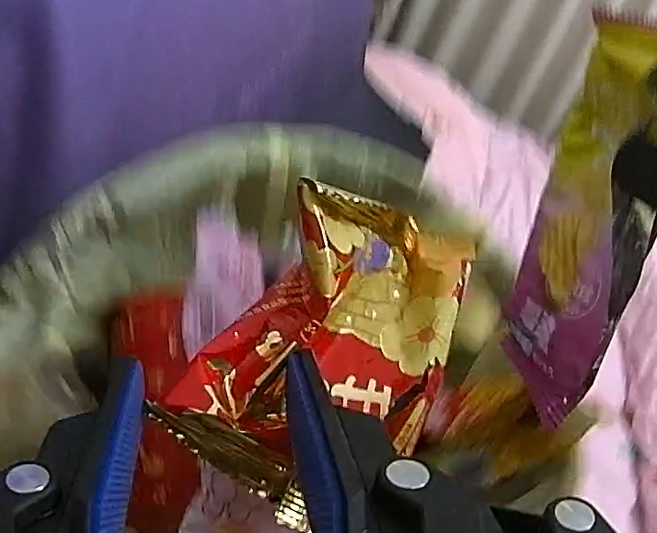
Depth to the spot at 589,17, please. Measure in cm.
137cm
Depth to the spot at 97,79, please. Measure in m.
0.27m
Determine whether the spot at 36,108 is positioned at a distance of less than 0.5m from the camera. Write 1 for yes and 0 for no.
1
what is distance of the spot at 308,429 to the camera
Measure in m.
0.10m
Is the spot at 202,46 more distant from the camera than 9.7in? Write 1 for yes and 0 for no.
1
